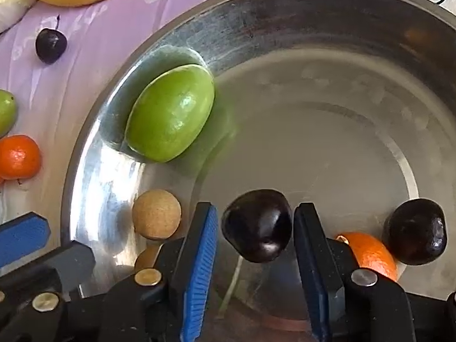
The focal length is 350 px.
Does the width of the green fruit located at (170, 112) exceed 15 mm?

yes

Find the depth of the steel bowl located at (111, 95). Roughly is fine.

It's roughly 179 mm from the lens.

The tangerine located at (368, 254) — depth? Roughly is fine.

Roughly 119 mm from the viewpoint.

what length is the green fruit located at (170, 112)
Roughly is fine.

56 mm.

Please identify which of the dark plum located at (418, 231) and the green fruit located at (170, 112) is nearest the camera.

The dark plum.

